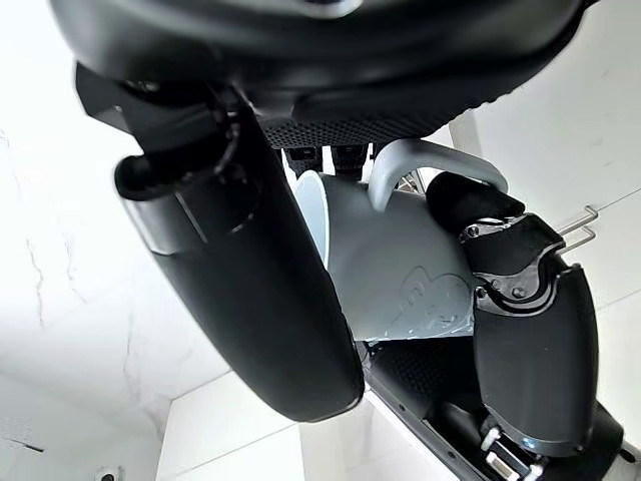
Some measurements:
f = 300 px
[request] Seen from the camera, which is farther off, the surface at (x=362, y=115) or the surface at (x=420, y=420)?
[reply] The surface at (x=420, y=420) is more distant.
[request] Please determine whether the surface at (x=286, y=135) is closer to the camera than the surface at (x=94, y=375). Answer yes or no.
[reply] yes
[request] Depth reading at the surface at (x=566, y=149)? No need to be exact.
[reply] Approximately 52 cm.
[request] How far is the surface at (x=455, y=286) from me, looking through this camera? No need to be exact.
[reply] Roughly 13 cm from the viewpoint.
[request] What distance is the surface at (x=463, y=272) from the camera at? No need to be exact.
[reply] The surface at (x=463, y=272) sits about 13 cm away.
